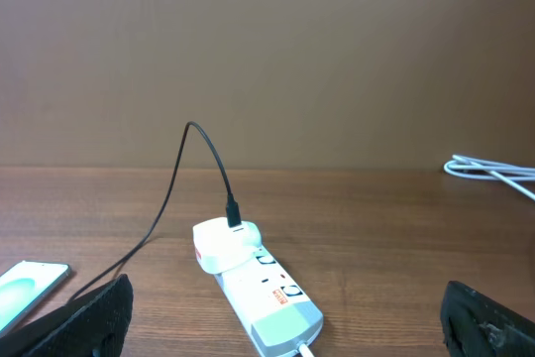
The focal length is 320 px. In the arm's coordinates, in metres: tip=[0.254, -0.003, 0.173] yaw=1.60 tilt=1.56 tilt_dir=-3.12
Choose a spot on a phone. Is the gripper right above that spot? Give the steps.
Phone: at (14, 294)
Where the gripper would land: below the picture
Offset right in the picture ≈ -0.280 m
Offset up in the picture ≈ 0.174 m
Picture right, in the arm's axes = (cos(yaw), sin(yaw)) = (cos(1.60), sin(1.60)) = (-0.029, 1.000)
Picture up, in the arm's axes = (-sin(yaw), cos(yaw)) = (-1.000, -0.029)
Move = offset right × picture right + offset up × picture up = -0.280 × (-0.029, 1.000) + 0.174 × (-1.000, -0.029) = (-0.166, -0.285) m
New position = tip + move = (0.254, -0.003) + (-0.166, -0.285) = (0.088, -0.288) m
Distance to move = √((-0.166)² + (-0.285)²) = 0.330 m
Lined up (within 0.02 m)? 0.330 ≥ 0.02, so no
